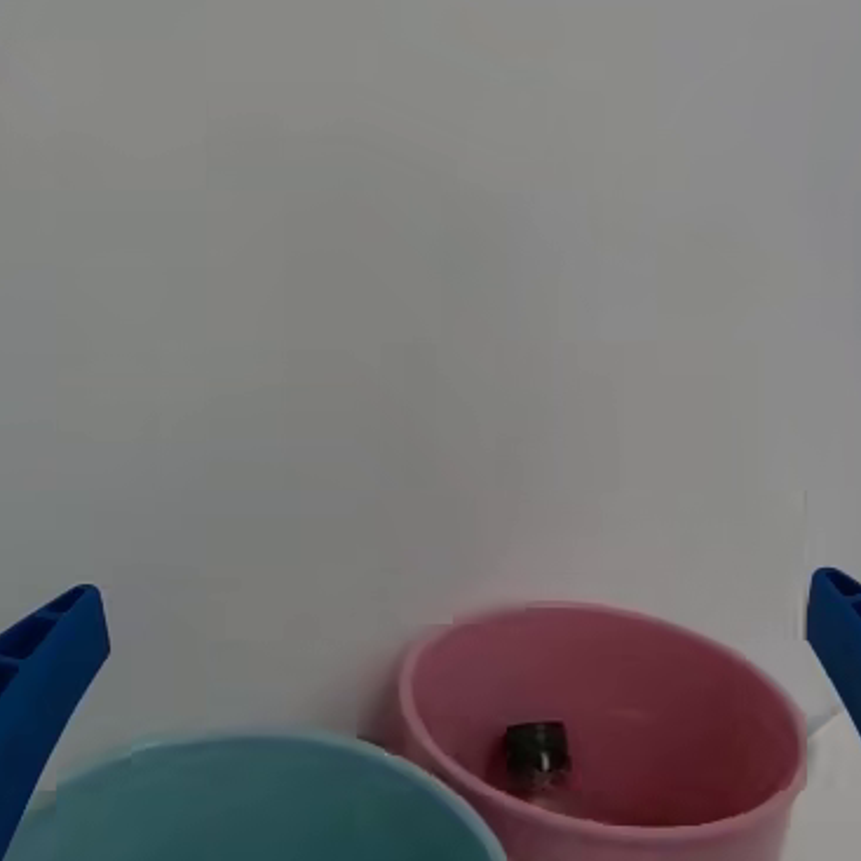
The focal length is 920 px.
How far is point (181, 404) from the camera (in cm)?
31.7
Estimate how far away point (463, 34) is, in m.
0.369
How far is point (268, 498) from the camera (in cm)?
34.8
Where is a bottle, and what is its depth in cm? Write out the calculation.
Position in the image: (538, 765)
Edges: (503, 765), (571, 765)
Span in the image = 571 - 503 = 68 px
True span: about 3.3 cm
Distance from the camera = focal length * true span / span in the image = 920 * 3.3 / 68 = 44.6 cm
